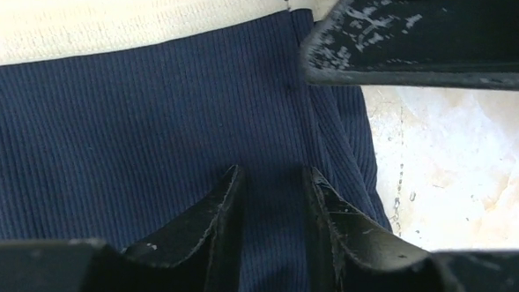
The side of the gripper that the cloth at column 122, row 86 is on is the left.
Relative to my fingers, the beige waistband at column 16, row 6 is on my left.
